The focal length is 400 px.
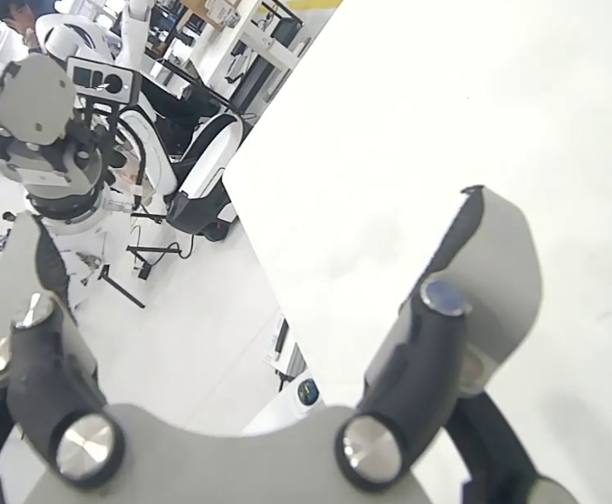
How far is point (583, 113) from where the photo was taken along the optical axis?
0.269 metres

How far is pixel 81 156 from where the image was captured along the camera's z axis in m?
0.266

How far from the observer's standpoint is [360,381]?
31.6 centimetres

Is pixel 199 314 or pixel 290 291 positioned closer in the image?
pixel 290 291

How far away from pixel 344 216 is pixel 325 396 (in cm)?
17.2

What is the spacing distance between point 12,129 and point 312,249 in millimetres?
301

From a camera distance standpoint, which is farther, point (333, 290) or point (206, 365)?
point (206, 365)

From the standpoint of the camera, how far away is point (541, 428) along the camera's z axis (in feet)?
0.767

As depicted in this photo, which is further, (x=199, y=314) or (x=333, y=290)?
(x=199, y=314)

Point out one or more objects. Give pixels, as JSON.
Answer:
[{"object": "dull grey metal-looking plate", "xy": [221, 488]}]

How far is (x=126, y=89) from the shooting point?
0.309 m

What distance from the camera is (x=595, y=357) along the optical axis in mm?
228

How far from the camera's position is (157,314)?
8.543ft

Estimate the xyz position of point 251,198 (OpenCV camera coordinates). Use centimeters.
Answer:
(-8.2, -8.4, 56.0)

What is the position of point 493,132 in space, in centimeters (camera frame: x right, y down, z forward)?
(14.5, -9.7, 31.1)

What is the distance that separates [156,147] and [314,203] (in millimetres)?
1534

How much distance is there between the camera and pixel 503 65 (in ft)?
1.060

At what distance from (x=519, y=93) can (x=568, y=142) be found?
0.204ft
